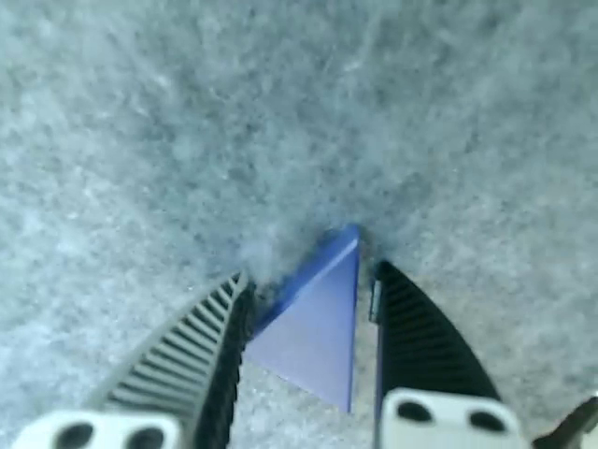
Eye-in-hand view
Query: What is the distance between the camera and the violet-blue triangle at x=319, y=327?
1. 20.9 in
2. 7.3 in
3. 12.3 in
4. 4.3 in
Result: 4
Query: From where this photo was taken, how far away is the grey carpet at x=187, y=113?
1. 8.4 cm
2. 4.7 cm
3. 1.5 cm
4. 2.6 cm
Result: 1
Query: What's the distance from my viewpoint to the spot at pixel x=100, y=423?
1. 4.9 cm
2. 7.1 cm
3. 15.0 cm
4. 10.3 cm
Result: 2
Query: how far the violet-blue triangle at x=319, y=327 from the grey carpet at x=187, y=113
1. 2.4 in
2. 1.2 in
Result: 1
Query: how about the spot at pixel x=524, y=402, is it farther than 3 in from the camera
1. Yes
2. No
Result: 1
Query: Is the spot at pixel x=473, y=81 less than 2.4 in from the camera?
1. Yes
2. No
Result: 2
